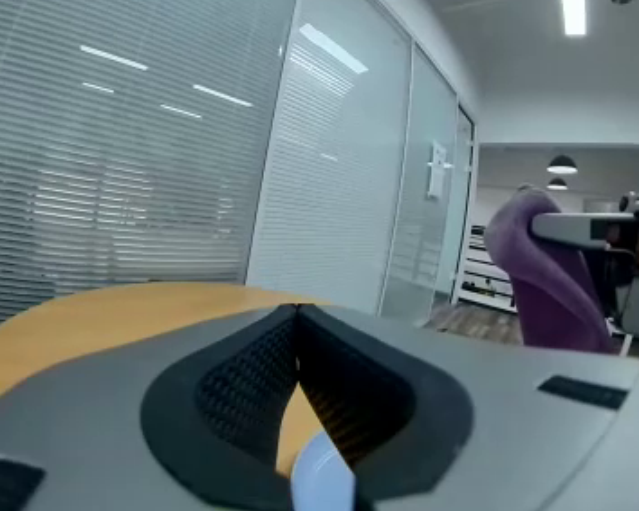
<question>The point at (509, 127) is how far from the camera, in feet?</question>
<answer>9.2</answer>
<question>In terms of distance from the camera, by what margin does the point at (385, 26) exceed the point at (179, 22), in feet?</question>
<answer>2.3</answer>
<question>7 ft — is the point at (475, 60) closer than that to the camera? Write 1 for yes and 0 for no.</question>
<answer>0</answer>
<question>Find the distance between the point at (509, 127) and the point at (103, 206). [feet]</question>
<answer>13.0</answer>
<question>The point at (394, 73) vs the point at (103, 206), which is nearer the lens?</question>
<answer>point at (103, 206)</answer>
<question>The point at (190, 60) — depth, in feet?</question>
<answer>2.1</answer>
<question>need distance the point at (475, 60) to the point at (394, 73)
[feet]</question>
<answer>7.8</answer>
